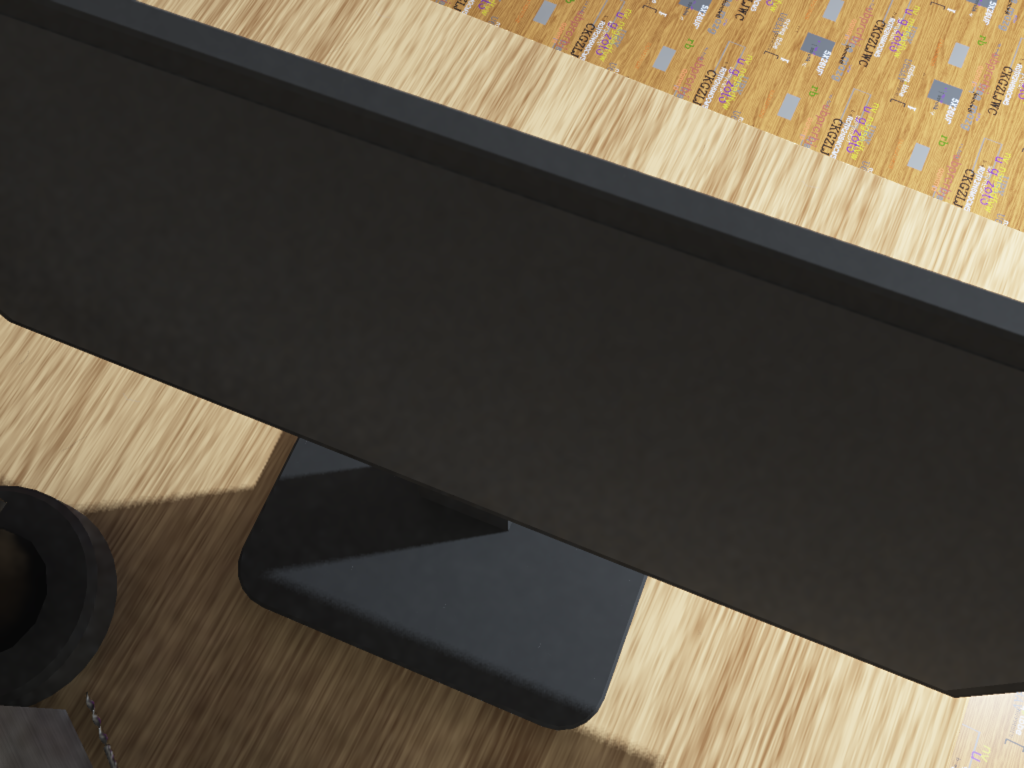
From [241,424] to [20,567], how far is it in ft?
0.474

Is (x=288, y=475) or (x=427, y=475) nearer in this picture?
(x=427, y=475)

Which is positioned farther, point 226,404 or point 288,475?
point 288,475

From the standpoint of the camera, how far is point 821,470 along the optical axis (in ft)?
0.827

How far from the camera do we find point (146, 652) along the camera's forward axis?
535mm

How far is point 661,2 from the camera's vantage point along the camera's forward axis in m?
1.510

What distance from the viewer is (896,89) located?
1453mm

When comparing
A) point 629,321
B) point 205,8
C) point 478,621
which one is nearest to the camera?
point 629,321

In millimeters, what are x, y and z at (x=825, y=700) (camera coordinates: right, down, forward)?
(172, 174, 526)

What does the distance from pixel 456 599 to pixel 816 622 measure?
0.671 ft

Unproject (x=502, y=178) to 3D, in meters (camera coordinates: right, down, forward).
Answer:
(-0.002, -0.039, 0.183)

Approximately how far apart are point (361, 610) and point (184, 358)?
0.610 ft

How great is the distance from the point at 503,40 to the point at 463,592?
0.388 m

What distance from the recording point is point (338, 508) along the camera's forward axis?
55.3 centimetres

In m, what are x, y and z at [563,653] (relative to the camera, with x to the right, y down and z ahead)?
(0.028, 0.148, 0.525)

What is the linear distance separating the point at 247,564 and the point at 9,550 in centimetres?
12.1

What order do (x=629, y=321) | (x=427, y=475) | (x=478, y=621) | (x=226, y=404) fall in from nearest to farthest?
1. (x=629, y=321)
2. (x=427, y=475)
3. (x=226, y=404)
4. (x=478, y=621)

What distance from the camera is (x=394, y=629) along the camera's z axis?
530mm

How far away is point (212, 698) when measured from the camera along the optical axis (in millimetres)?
527

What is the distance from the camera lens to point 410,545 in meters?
0.546

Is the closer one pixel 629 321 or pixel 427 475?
pixel 629 321

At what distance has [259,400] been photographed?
0.442 m

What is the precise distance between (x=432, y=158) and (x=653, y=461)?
0.145m
